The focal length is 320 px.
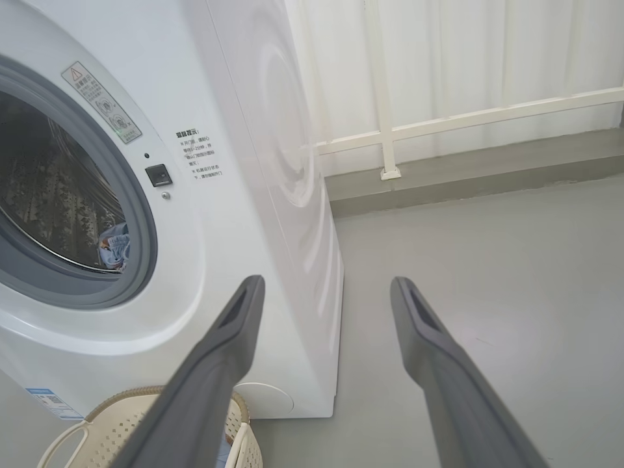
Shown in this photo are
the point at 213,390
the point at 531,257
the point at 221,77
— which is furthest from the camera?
the point at 531,257

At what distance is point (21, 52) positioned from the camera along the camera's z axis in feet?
1.00

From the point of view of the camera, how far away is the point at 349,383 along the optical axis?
1.945ft

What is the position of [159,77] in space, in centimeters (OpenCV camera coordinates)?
(-12.8, -13.2, 28.1)

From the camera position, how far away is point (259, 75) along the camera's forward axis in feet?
1.28

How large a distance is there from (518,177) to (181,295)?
3.607ft

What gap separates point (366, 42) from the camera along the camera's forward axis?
3.613ft

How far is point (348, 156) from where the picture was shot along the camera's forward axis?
132.9cm

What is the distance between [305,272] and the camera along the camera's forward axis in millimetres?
483

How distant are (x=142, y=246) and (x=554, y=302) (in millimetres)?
759

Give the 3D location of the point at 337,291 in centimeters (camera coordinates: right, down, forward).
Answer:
(5.9, 13.4, 73.6)

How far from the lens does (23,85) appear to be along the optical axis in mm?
318

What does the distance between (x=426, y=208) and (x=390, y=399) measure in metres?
0.75

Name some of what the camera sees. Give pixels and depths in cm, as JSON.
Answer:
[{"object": "white railing", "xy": [488, 115], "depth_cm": 113.5}]

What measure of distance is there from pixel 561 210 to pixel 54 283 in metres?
1.20

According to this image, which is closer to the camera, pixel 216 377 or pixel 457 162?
pixel 216 377

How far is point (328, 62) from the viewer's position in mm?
1146

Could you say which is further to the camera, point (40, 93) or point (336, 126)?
point (336, 126)
